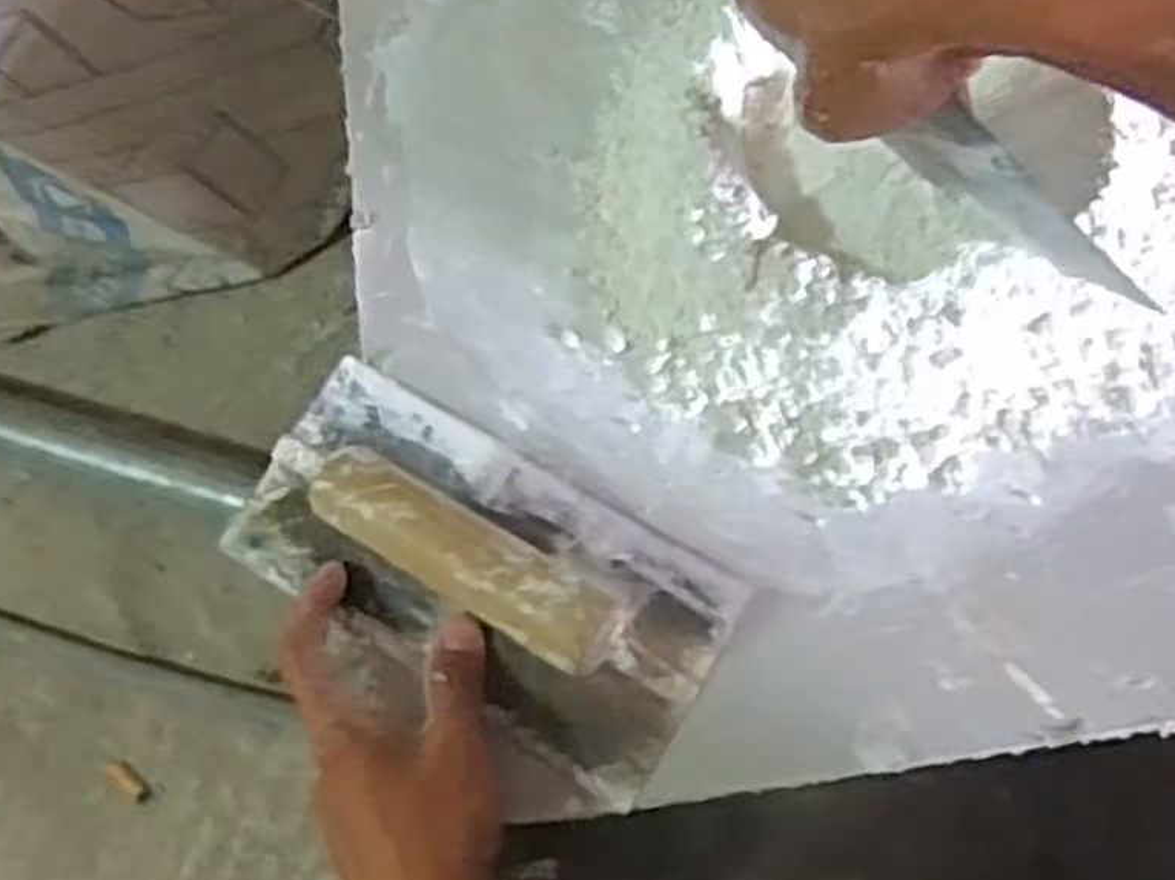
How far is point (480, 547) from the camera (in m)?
0.40
